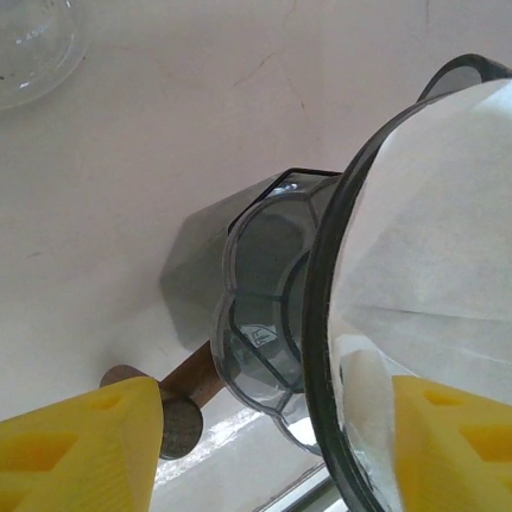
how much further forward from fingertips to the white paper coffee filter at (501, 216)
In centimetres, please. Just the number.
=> 4.6
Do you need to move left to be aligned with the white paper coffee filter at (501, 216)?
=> No
